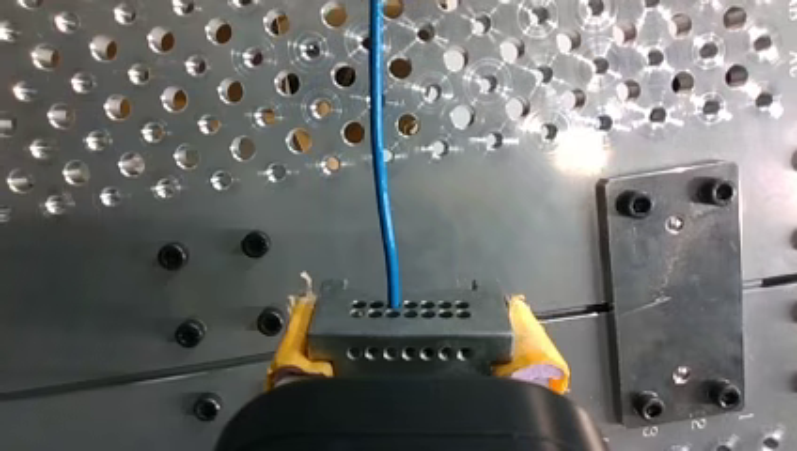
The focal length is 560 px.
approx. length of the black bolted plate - 10.1 centimetres
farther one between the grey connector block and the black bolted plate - the black bolted plate
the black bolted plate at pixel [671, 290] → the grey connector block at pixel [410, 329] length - 14.7 centimetres
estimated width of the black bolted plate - 5.1 centimetres
